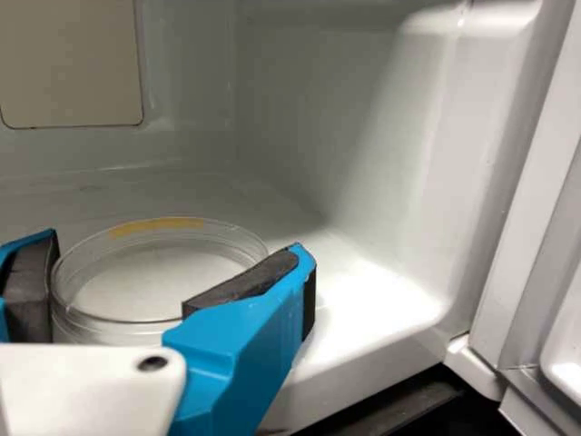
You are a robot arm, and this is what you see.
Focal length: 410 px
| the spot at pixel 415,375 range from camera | 225 millimeters |
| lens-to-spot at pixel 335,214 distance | 274 millimeters |
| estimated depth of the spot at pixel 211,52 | 357 millimeters |
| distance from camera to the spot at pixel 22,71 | 305 millimeters |
